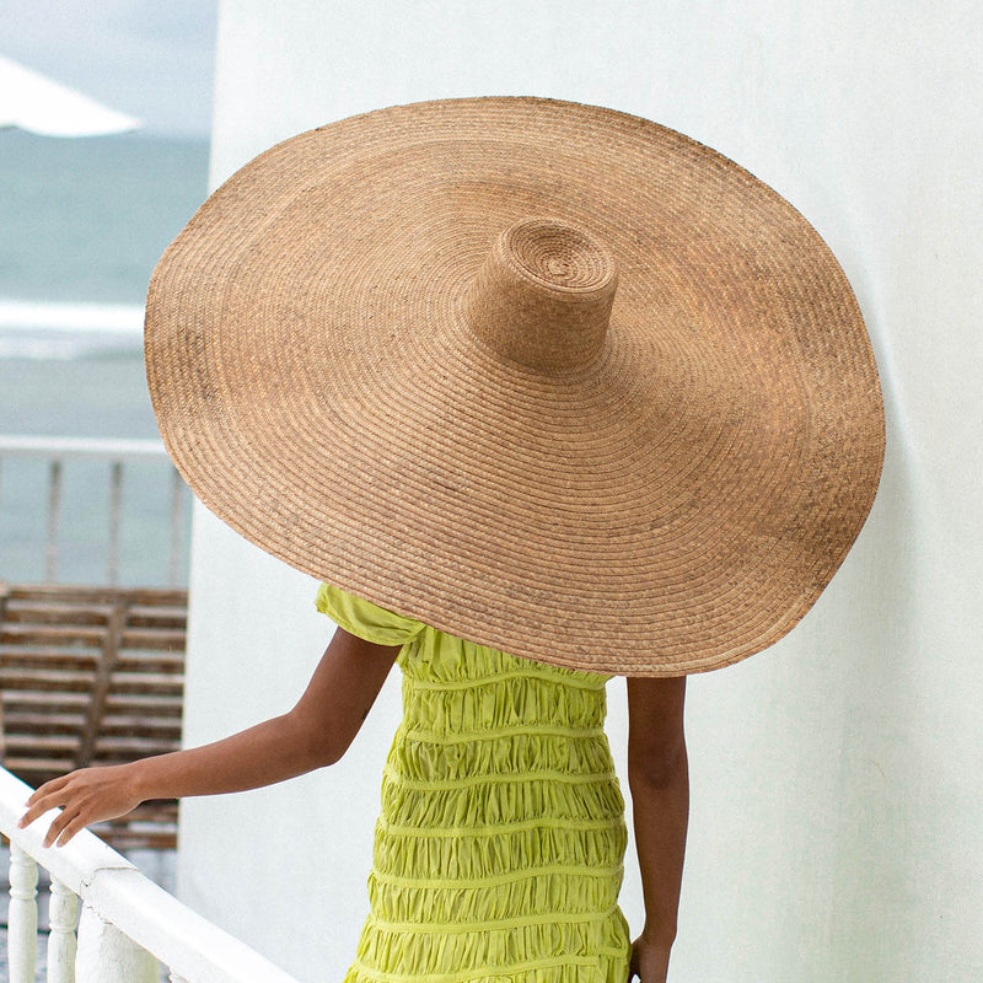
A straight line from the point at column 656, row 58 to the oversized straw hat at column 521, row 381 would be 4.2 feet long.
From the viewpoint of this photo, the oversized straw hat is 8.6 feet away.
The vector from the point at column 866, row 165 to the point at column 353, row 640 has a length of 3.7 feet.
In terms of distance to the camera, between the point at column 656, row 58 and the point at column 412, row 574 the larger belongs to the point at column 656, row 58.
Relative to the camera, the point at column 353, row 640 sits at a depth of 8.9 feet.
